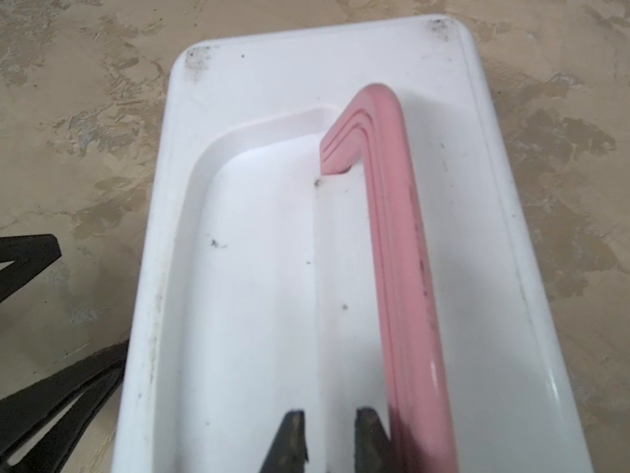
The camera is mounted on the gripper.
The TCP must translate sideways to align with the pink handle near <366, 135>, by 1.3 cm to the right.
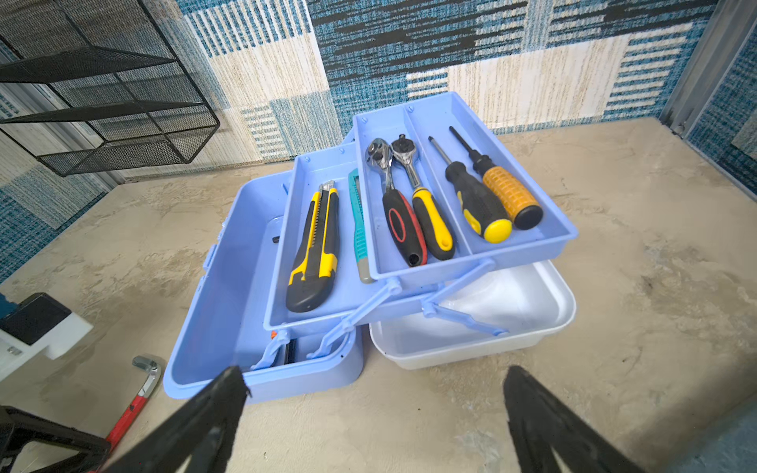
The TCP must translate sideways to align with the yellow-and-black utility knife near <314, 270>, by 4.7 cm to the left.
